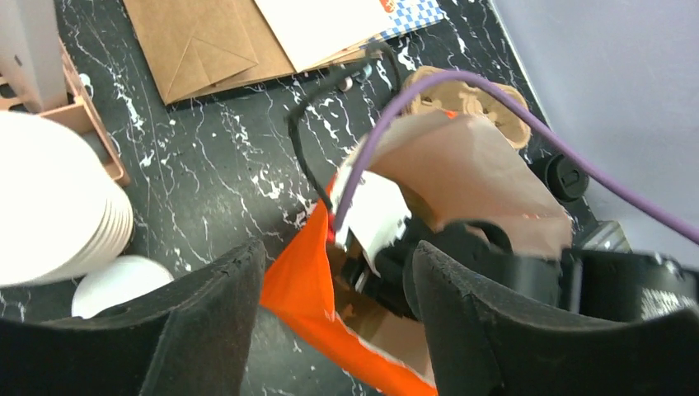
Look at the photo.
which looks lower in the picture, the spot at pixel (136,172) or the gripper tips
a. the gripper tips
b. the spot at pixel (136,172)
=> a
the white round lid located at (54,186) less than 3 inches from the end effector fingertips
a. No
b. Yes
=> a
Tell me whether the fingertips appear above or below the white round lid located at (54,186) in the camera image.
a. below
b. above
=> a
